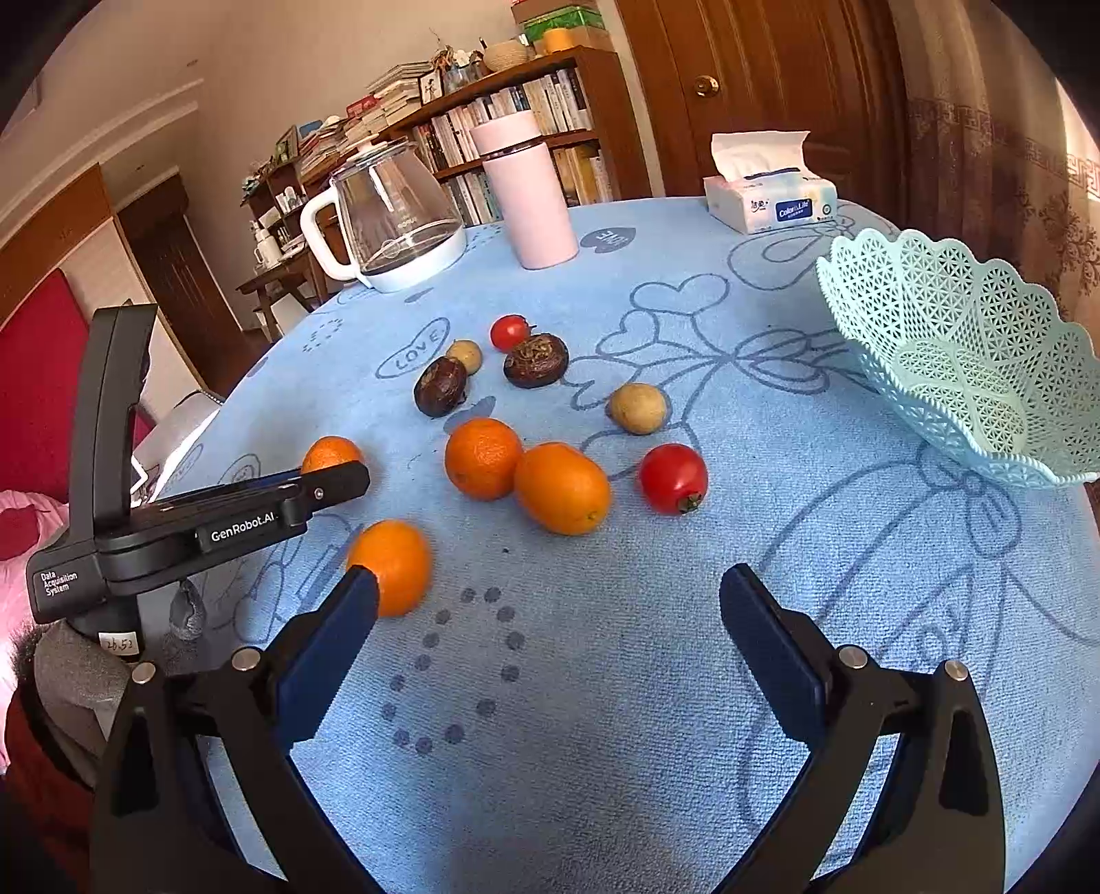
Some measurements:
1. Please work out how wide the small brown fruit seen at [536, 361] is.
4.1 centimeters wide.
2. What is the true 3D distance from the red tomato seen at [670, 473] to the tissue pack seen at [765, 188]?
~34.6 centimeters
3. For my depth test, please say which of the red tomato seen at [670, 473] and the pink bottle is the farther object.
It's the pink bottle.
